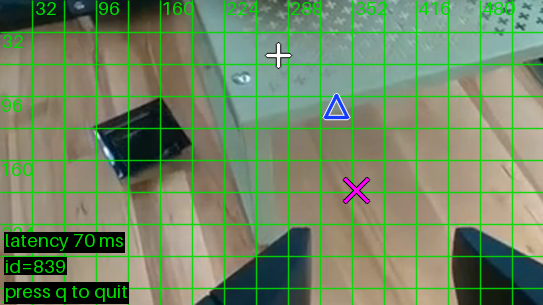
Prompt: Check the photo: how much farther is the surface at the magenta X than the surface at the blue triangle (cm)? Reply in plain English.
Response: The gap is 13.6 centimetres.

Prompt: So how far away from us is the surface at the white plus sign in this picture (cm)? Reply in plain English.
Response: Roughly 29.5 centimetres from the viewpoint.

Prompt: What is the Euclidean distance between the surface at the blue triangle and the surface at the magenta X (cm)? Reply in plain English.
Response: Roughly 15.1 centimetres.

